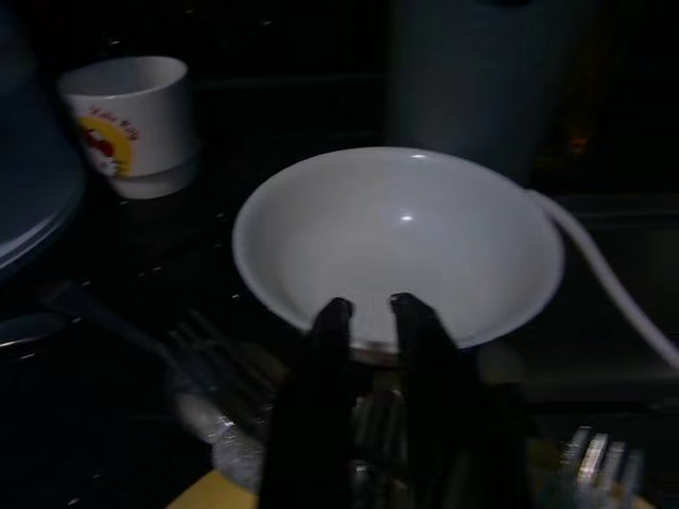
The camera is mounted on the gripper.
**Point (21, 362) and point (97, 105): which one is nearer to the camera?**
Point (21, 362)

**What distance is the bowl at pixel (398, 243) from the camera at? Report lengths in cm. Round it.**
26 cm

**nearer the camera? point (468, 185) or point (173, 215)**
Point (468, 185)

**Measure point (440, 264) to the bowl at pixel (398, 243), straight line. Report lengths in cm. Round it.**
3 cm

**Which has the lower depth value, point (193, 475) or point (328, 164)?**
Point (193, 475)

